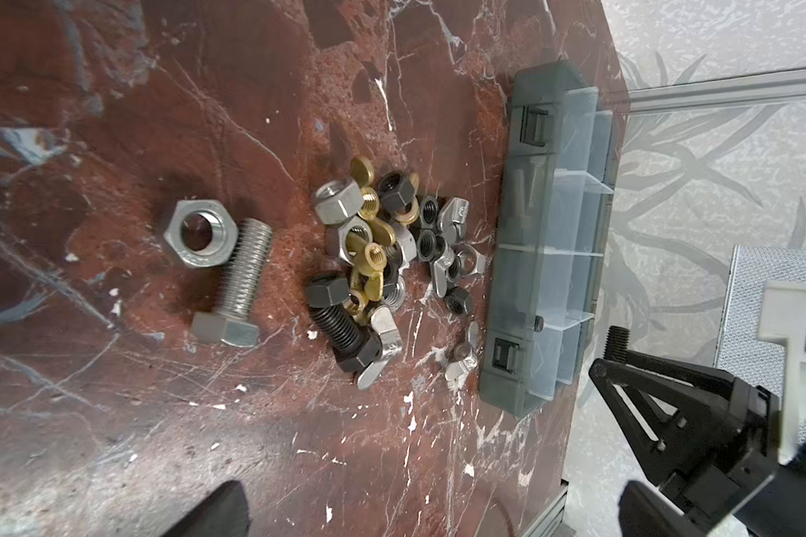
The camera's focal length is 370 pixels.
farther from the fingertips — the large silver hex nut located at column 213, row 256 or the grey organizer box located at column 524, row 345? The grey organizer box
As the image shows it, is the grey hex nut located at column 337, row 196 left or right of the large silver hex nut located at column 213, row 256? Right
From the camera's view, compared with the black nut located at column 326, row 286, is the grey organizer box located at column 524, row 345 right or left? Right
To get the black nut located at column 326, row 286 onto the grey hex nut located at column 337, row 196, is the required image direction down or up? Up
